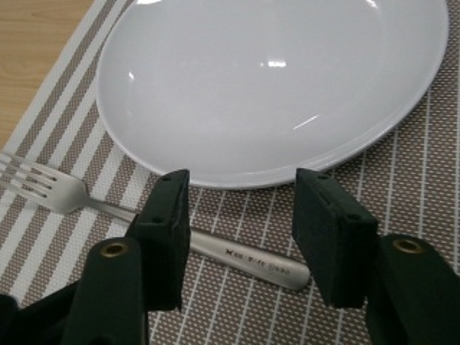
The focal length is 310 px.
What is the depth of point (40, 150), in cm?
21.5
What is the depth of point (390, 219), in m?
0.137
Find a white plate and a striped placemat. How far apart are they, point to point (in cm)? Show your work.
White plate: pixel (272, 86), depth ≈ 18.3 cm
Striped placemat: pixel (443, 216), depth ≈ 13.2 cm
Difference across the image ≈ 9.4 cm
Depth difference = 18.3 − 13.2 = 5.1 cm
Total distance = √(difference across the image² + depth difference²) = √(9.4² + 5.1²) = 10.7 cm
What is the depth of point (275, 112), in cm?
17.4
